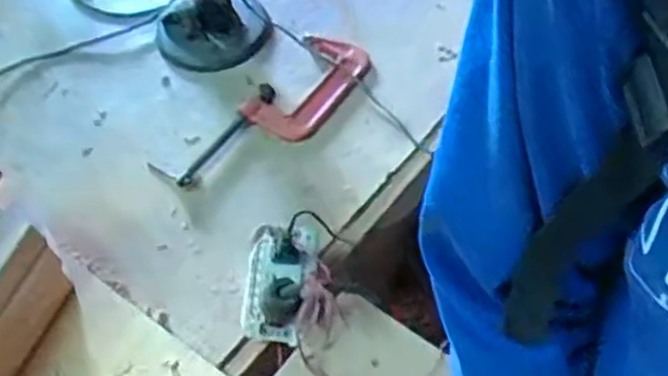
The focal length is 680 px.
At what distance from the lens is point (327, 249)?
27.71 inches

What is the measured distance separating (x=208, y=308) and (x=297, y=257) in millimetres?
111

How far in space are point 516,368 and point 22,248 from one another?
467 millimetres

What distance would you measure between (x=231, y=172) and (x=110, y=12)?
318mm

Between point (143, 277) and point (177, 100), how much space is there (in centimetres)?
23.3

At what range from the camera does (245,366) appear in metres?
0.64

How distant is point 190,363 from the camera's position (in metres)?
0.63

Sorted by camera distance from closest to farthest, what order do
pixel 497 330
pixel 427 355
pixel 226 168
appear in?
pixel 497 330, pixel 427 355, pixel 226 168

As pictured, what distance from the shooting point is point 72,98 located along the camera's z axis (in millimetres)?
828

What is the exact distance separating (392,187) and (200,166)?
0.721ft

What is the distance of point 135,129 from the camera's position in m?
0.80

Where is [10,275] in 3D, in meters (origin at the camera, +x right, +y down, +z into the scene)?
(-0.295, 0.080, 0.620)

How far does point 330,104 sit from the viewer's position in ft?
2.65

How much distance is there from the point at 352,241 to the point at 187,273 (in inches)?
6.80

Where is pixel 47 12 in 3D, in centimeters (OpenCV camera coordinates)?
(-37.6, -23.0, 88.9)

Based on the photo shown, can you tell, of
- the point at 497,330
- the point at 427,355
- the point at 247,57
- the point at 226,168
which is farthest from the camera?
the point at 247,57

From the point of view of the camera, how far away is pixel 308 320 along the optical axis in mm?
615

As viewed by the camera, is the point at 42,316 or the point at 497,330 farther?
the point at 42,316

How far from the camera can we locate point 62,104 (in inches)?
32.74

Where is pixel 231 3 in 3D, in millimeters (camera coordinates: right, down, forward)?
(-128, -231, 846)

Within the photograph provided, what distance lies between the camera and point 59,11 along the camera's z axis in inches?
35.10

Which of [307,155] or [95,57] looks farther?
[95,57]

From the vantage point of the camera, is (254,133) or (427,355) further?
(254,133)
